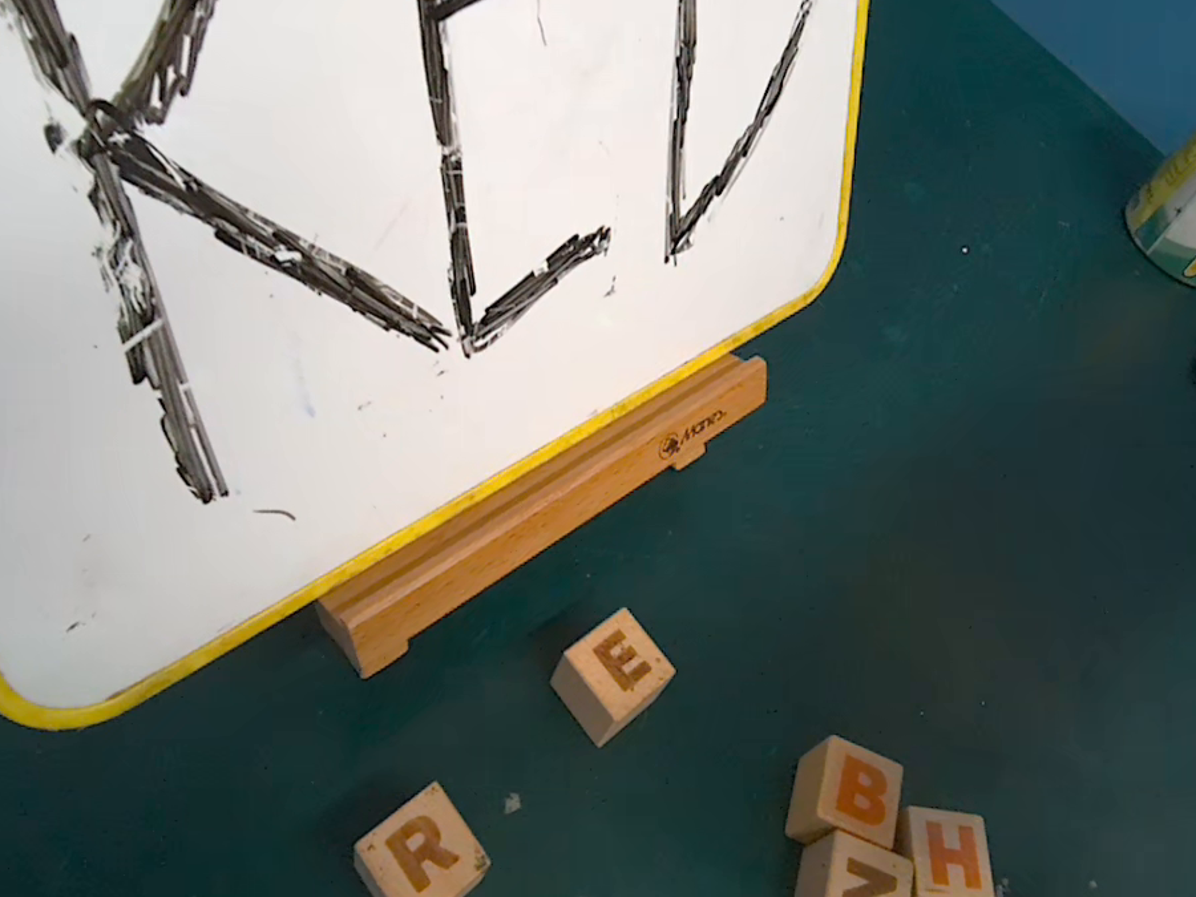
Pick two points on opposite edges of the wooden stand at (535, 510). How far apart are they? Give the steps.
True span: about 18.0 cm
Edges: (337, 642), (761, 360)
Span in the image = sqrt((761 - 337)^2 + (642 - 360)^2) = 509 px
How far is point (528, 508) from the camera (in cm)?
29.7
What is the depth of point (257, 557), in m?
0.25
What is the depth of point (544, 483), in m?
0.30
